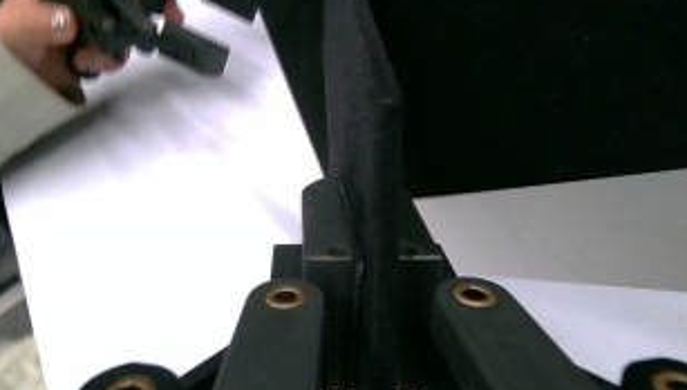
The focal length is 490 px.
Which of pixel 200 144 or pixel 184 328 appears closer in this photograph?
pixel 184 328

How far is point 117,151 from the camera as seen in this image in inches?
13.34

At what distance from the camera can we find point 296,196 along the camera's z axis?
0.869 feet

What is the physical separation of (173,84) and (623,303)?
12.98 inches

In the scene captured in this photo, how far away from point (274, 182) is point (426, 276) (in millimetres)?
206

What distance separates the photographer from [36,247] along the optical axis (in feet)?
0.981

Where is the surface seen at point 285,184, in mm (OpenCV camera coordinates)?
(-33, -6, 273)

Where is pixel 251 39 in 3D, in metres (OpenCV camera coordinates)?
(-0.074, -0.125, 0.384)

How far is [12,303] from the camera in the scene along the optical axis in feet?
4.060

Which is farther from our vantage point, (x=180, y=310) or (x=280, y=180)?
(x=280, y=180)

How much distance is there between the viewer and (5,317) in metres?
1.214

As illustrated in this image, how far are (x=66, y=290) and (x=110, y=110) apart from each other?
16.6 centimetres

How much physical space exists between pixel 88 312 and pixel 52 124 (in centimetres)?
16.1

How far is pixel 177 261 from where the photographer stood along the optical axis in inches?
10.18

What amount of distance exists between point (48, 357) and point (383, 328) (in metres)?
0.244

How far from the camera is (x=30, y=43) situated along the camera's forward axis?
28.9 cm

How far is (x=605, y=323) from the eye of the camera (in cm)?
18.3

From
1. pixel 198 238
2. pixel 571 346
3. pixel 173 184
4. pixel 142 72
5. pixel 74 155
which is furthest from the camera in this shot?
pixel 142 72

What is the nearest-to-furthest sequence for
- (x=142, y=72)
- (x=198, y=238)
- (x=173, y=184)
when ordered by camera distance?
(x=198, y=238) < (x=173, y=184) < (x=142, y=72)

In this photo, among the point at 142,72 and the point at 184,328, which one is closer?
the point at 184,328

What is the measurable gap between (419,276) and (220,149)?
252mm

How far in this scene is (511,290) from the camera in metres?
0.200

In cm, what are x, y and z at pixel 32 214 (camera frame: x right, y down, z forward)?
(-21.6, 1.3, 32.2)
